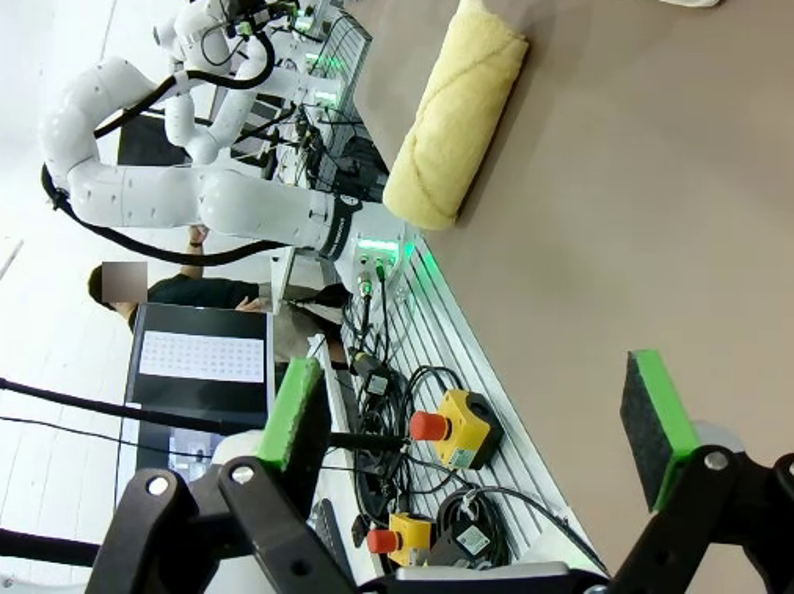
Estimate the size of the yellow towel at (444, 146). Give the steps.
True span ≈ 21.7 cm
Endpoints: (413, 225), (497, 16)
Span in the image = √((497 − 413)² + (225 − 16)²) = 225 px
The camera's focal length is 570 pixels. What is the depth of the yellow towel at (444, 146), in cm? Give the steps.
Depth = focal length × true span / span in the image = 570 × 21.7 / 225 = 55.0 cm
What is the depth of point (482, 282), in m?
0.514
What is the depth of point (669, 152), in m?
0.342
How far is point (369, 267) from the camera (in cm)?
106.6
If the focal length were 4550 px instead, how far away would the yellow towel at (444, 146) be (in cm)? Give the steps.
Depth = focal length × true span / span in the image = 4550 × 21.7 / 225 = 438.8 cm
